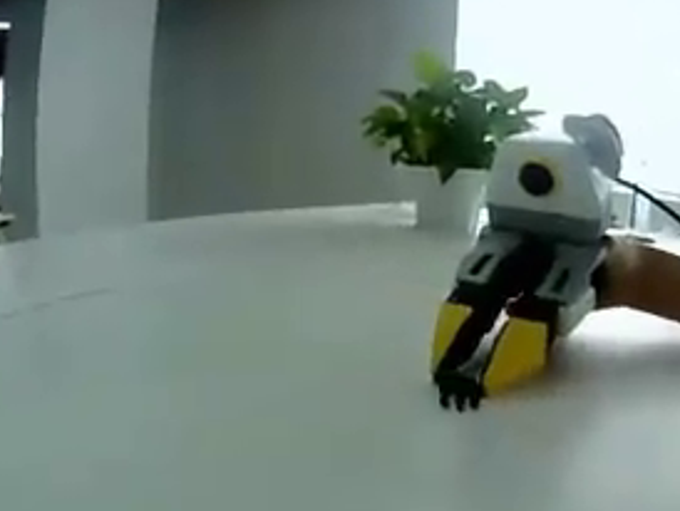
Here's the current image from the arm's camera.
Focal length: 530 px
If you measured from the camera, would the spot at pixel column 127, row 21 or the spot at pixel column 519, row 177 be closer?
spot at pixel column 519, row 177
how far the spot at pixel column 127, row 21 from the spot at pixel column 251, row 256
[metres] Number only.
2.78
Checking: how far is the spot at pixel column 445, row 333 from my camera right now? [metres] Number only.
0.27
Which is nearer to the camera, would you say: the spot at pixel column 251, row 256 or the spot at pixel column 194, row 55?
spot at pixel column 251, row 256
